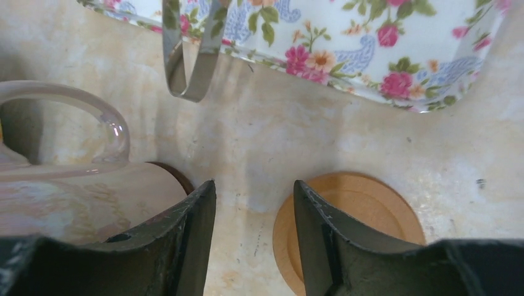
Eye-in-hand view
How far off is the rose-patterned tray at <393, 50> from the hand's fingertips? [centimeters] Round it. Roughly 12 cm.
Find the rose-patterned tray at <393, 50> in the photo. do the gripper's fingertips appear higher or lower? The gripper's fingertips are lower in the photo.
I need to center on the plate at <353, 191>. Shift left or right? Right, I think.
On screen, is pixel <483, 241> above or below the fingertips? Pixel <483, 241> appears below the fingertips in the picture.
